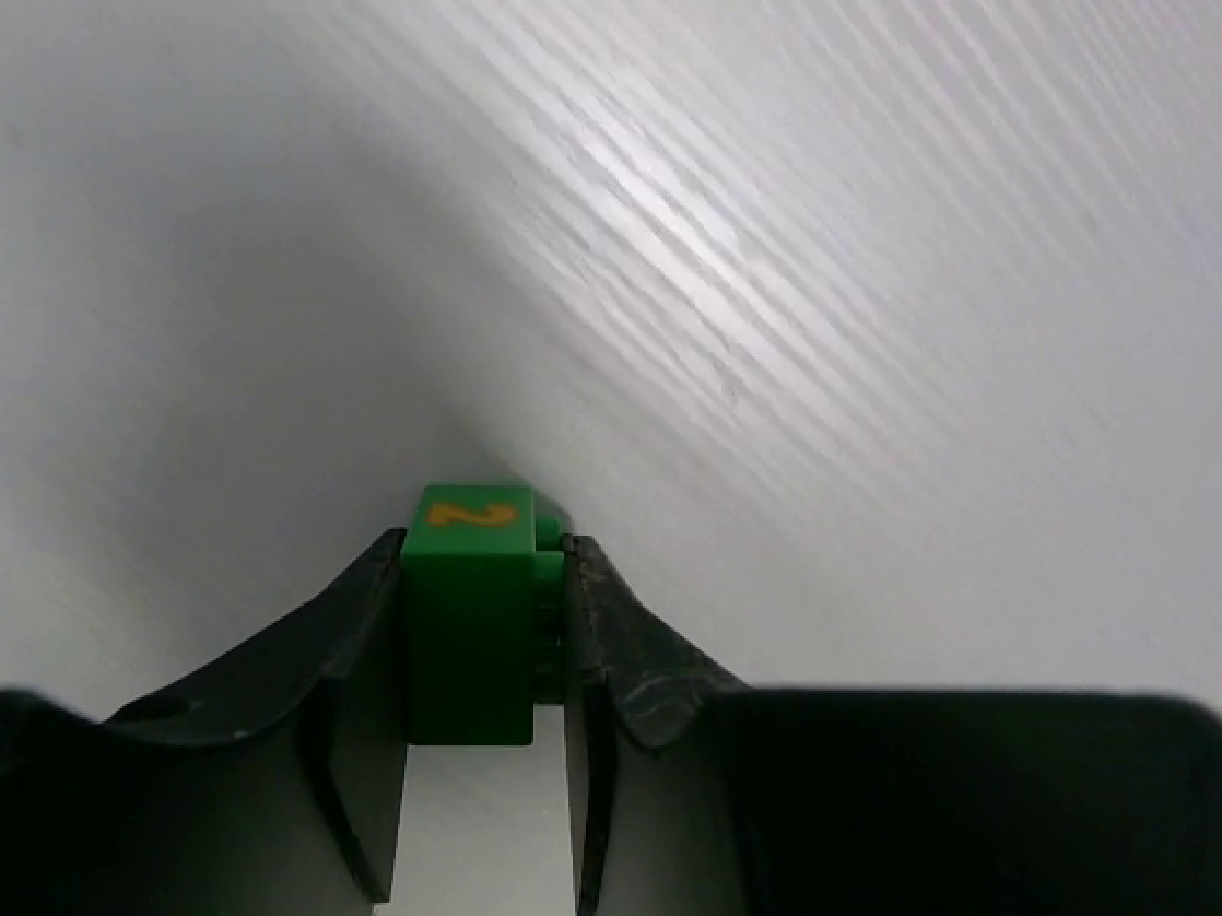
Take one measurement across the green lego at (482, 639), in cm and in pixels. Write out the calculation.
Actual span ~ 4.2 cm
Edge pixels: (482, 486), (482, 744)
Span in pixels = 744 - 486 = 258 px
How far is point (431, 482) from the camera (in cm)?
15.0
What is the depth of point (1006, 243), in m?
0.147
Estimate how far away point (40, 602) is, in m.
0.151
